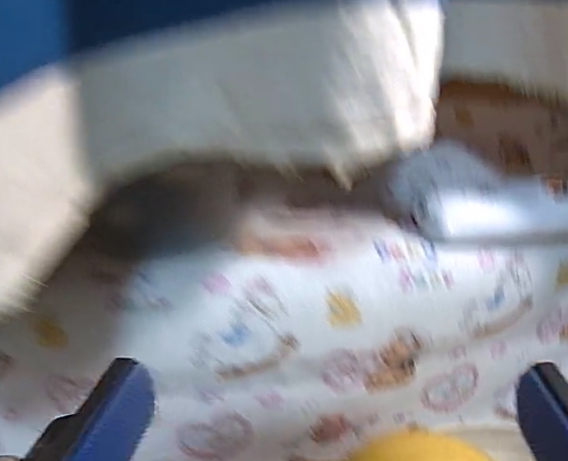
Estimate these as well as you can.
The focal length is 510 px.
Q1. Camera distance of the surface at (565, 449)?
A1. 77 millimeters

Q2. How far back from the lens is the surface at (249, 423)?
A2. 237 millimeters

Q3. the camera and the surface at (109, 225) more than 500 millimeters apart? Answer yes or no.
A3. no

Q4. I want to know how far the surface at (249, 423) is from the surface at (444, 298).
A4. 114 millimeters

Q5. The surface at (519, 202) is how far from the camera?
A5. 239 millimeters

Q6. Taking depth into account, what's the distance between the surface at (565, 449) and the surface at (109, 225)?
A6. 209 millimeters

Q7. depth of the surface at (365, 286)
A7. 230 millimeters

